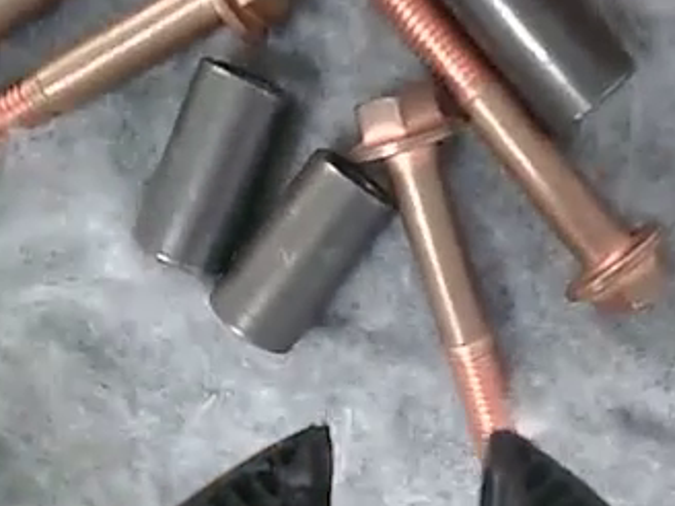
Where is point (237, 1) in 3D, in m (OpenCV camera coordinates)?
(-0.016, -0.042, 0.161)

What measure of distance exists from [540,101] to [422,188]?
2.4 centimetres

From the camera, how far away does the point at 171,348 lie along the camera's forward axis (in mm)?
184

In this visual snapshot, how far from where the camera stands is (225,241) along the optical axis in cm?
17.4

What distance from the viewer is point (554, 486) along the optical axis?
114 millimetres

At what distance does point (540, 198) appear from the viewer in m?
0.159

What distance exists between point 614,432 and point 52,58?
0.410ft

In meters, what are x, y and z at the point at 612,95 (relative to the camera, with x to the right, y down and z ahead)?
(0.049, -0.028, 0.163)

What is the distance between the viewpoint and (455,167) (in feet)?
0.554

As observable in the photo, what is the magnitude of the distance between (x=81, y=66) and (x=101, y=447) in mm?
74

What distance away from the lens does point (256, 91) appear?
0.162 metres

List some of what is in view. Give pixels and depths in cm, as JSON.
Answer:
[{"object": "long bolt", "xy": [513, 126], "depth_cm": 15.8}]

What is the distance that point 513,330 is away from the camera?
0.565ft

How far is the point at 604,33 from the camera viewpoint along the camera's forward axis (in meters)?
0.151

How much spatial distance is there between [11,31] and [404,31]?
74 mm
